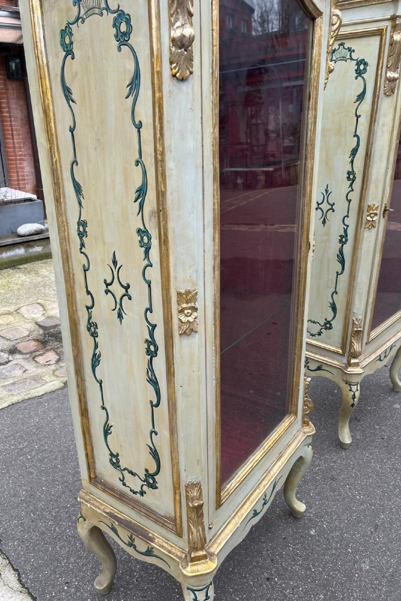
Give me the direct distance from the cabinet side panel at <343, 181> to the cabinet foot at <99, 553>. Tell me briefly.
Around 1.32 meters, point to point.

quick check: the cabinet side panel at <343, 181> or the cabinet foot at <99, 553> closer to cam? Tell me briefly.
The cabinet foot, by the look of it.

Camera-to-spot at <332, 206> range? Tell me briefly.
Somewhere near 2.11 meters.

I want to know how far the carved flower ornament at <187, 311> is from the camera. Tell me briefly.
1.25 meters.

